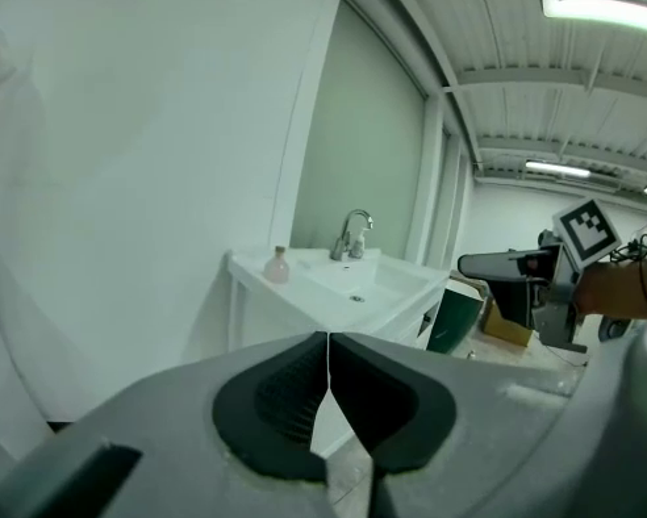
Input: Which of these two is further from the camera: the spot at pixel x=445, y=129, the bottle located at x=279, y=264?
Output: spot at pixel x=445, y=129
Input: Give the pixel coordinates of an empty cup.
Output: no empty cup in this image
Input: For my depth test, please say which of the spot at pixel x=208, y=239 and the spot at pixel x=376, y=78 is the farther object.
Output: spot at pixel x=376, y=78
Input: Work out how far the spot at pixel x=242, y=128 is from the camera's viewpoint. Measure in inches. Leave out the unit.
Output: 21.3
